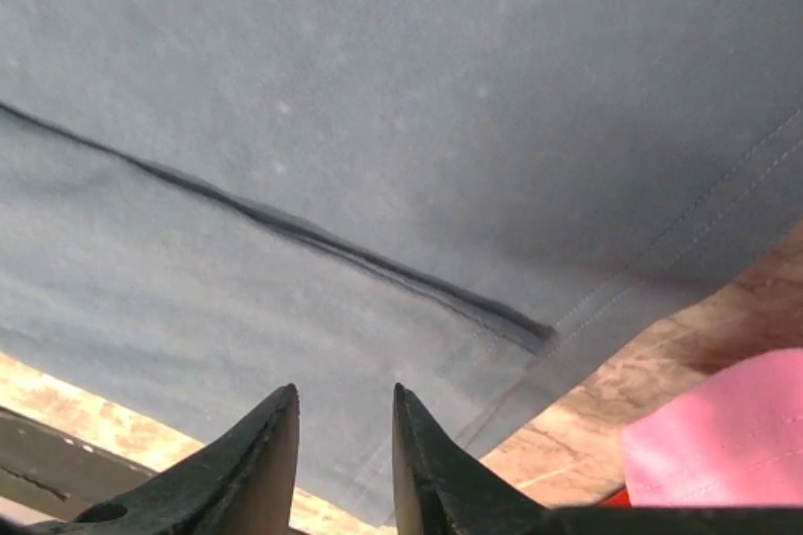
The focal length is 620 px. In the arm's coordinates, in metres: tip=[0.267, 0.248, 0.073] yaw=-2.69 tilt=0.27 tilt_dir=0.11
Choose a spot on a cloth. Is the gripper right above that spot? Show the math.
Cloth: pixel (763, 436)
Where the gripper would land: (399, 252)
Gap right in the picture ≈ 0.094 m
Gap up in the picture ≈ 0.006 m (measured in the arm's xy plane; from this camera angle, the point appears below the landing spot)
Picture right, in the arm's axes = (cos(yaw), sin(yaw)) = (cos(-2.69), sin(-2.69)) = (-0.900, -0.436)
Picture up, in the arm's axes = (-sin(yaw), cos(yaw)) = (0.436, -0.900)
Move = gap right × picture right + gap up × picture up = 0.094 × (-0.900, -0.436) + 0.006 × (0.436, -0.900) = (-0.082, -0.046) m
New position = tip + move = (0.267, 0.248) + (-0.082, -0.046) = (0.185, 0.202) m
Distance to move = √((-0.082)² + (-0.046)²) = 0.094 m
Lined up (within 0.02 m)? 0.094 ≥ 0.02, so no
